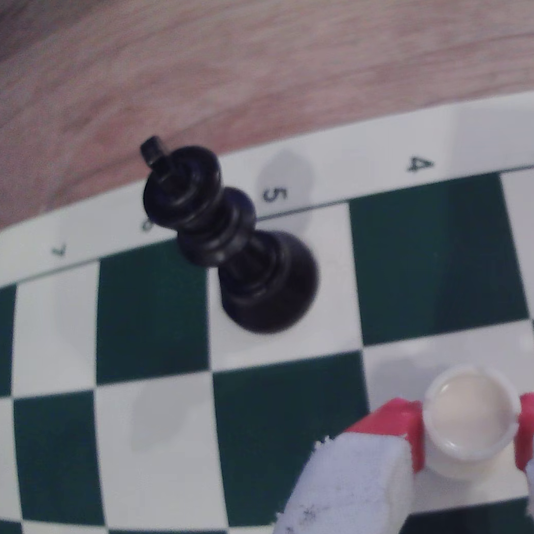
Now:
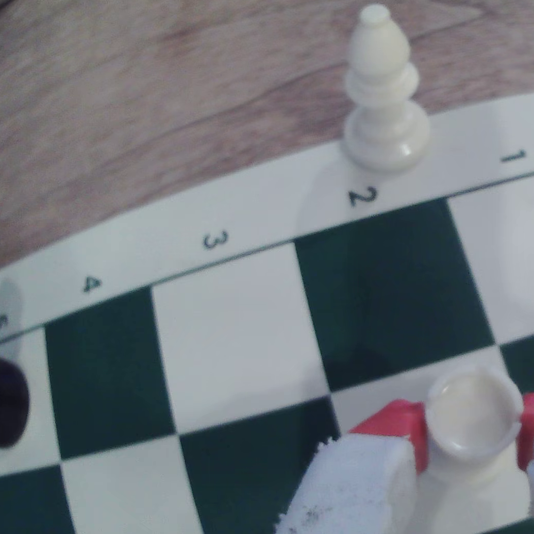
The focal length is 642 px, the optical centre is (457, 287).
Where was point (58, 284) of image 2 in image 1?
[368, 161]
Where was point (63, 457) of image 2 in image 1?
[366, 344]
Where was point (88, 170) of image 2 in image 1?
[399, 58]
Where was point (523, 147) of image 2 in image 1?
out of view
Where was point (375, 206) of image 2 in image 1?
out of view
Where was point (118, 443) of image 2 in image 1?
[452, 328]
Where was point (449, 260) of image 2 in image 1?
out of view
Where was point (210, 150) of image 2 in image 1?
out of view
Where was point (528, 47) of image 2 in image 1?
out of view
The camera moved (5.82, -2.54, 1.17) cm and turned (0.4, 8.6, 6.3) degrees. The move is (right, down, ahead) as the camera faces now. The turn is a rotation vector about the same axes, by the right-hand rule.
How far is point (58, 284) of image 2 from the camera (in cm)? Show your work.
Same point in image 1: (368, 161)
Lens distortion: too large to triangulate
Depth by eye ≈ 13.8 cm
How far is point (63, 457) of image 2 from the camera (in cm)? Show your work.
Same point in image 1: (366, 344)
Lens distortion: too large to triangulate
Depth by eye ≈ 12.2 cm
